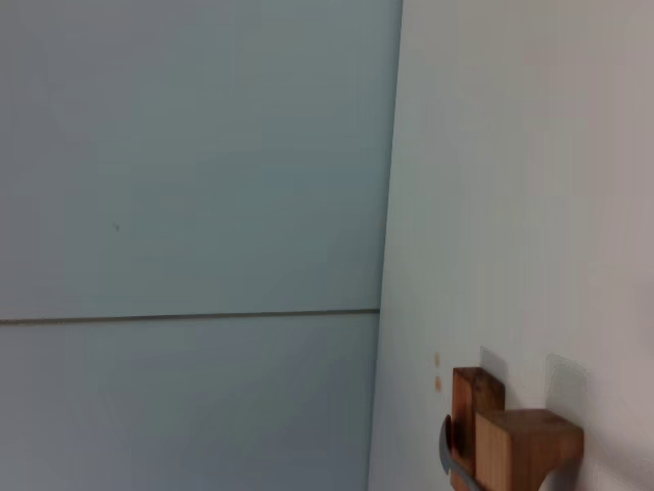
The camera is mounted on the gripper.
How far is the spot at [228, 166] from me, looking through this camera?

0.487 metres

Tell me the distance from the viewpoint to the spot at [385, 354].

0.523 metres

Tell me how much more distant the spot at [41, 146] is than the spot at [456, 401].

0.133 metres

